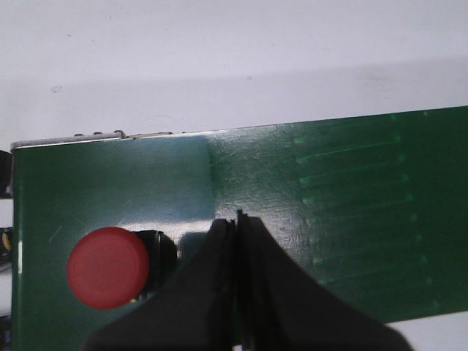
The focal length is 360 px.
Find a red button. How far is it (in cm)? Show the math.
Location: (107, 267)
Opposite edges: (67, 268), (148, 268)
Size in pixels = 148 − 67 = 81 px
Real size ≈ 3.5 cm
Distance from the camera = focal length × real size / size in pixels = 360 × 3.5 / 81 = 15.6 cm
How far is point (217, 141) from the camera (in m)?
0.26
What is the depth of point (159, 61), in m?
0.34
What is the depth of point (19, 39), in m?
0.34
